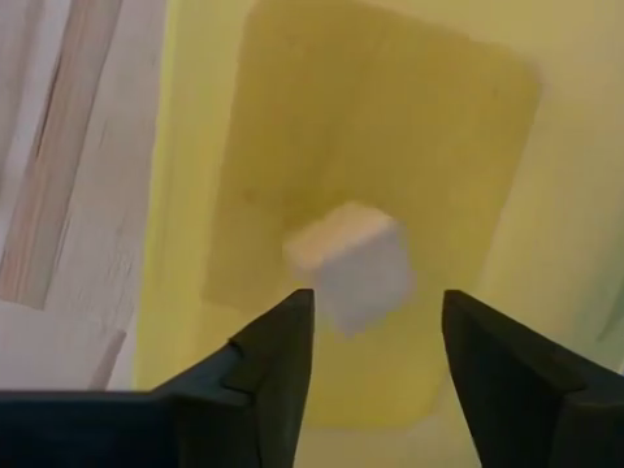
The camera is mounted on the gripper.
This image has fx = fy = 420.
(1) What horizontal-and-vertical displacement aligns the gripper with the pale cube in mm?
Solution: 8 millimetres left and 4 millimetres up
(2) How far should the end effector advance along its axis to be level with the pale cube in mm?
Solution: 20 millimetres
